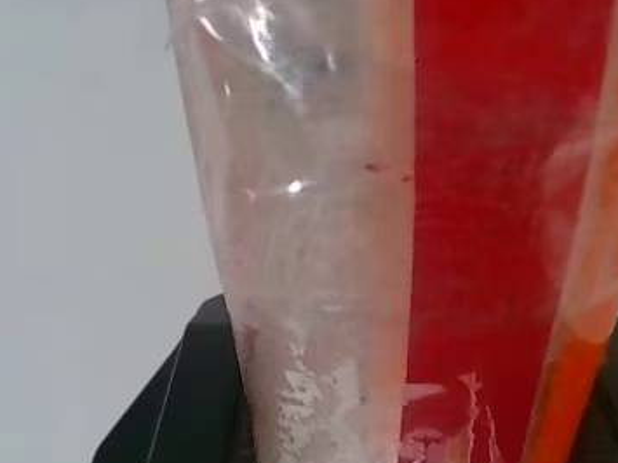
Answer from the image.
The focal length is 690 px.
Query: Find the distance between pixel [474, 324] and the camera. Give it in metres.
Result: The camera is 0.063 metres from pixel [474, 324].
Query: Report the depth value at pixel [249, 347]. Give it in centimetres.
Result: About 7.1 centimetres.
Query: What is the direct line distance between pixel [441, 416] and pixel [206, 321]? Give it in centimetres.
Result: Estimated: 2.9 centimetres.
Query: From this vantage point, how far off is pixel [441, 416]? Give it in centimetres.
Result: 6.6 centimetres or so.
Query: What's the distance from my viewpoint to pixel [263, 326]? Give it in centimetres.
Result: It's 6.9 centimetres away.
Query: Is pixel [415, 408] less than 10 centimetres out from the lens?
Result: yes
